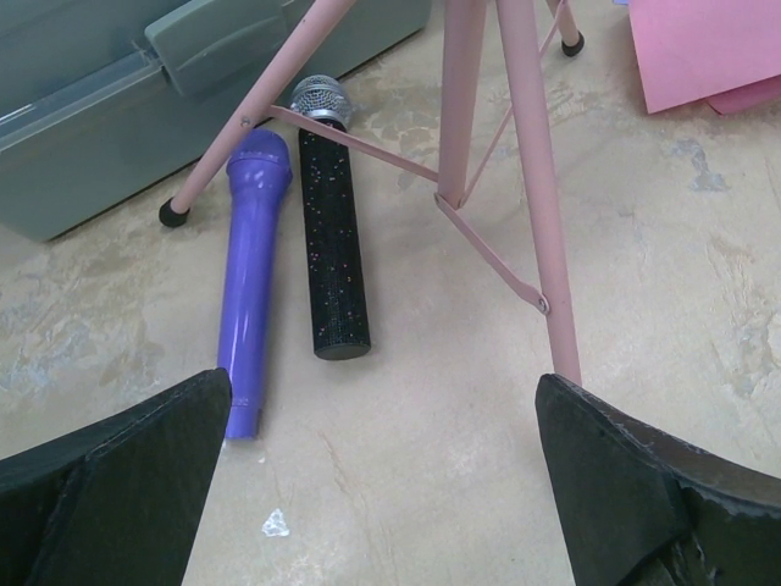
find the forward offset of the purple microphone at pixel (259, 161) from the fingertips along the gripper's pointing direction The purple microphone at pixel (259, 161) is 255 mm ahead.
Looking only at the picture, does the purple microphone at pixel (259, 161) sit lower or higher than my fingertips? In the picture, the purple microphone at pixel (259, 161) appears higher than the fingertips.
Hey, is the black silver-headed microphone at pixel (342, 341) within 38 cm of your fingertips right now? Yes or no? yes
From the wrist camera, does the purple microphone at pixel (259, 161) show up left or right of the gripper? Easy: left.
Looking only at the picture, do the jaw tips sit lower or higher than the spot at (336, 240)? The jaw tips are lower in the picture.
